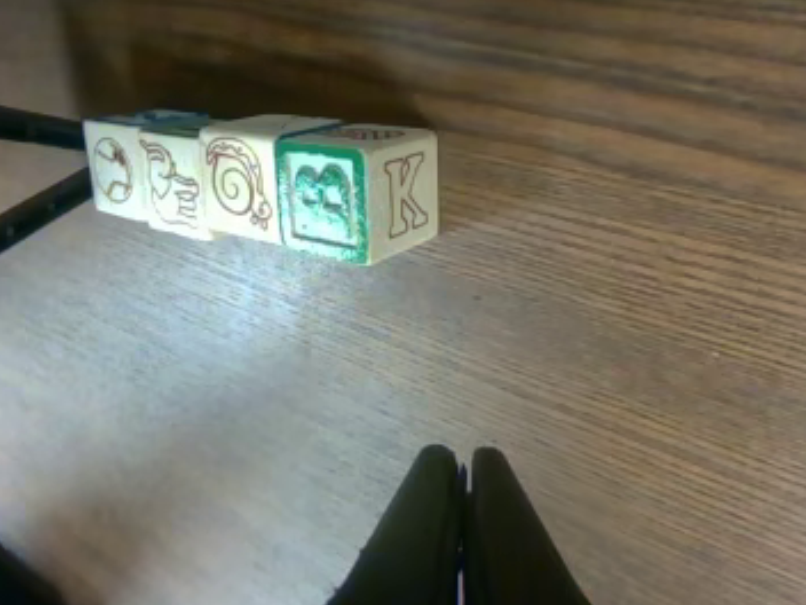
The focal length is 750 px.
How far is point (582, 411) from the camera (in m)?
0.196
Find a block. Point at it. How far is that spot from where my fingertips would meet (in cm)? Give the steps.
Where the fingertips would meet: pixel (456, 483), depth: about 9.5 cm
Block: pixel (356, 168), depth: about 17.6 cm
Ahead = object depth - fingertip depth = 17.6 - 9.5 = 8.1 cm
Right of the fingertips: about -2.4 cm
Down from the fingertips: about -4.5 cm
Distance = sqrt(ahead^2 + right^2 + down^2) = sqrt(8.1^2 + (-2.4)^2 + (-4.5)^2) = 9.6 cm
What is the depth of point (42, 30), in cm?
29.6
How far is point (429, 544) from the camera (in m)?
0.067
